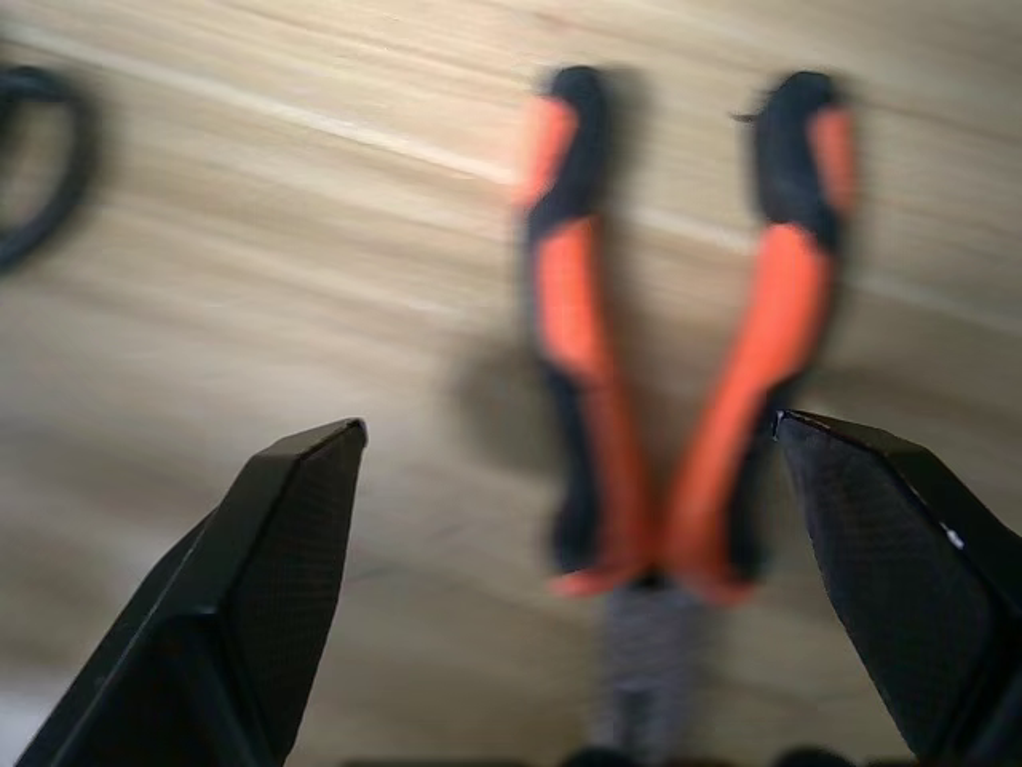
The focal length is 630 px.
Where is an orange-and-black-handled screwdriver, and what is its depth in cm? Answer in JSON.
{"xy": [804, 147], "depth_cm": 10.8}
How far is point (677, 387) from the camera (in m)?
0.119
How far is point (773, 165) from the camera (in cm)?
11.0
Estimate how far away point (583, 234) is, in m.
0.113
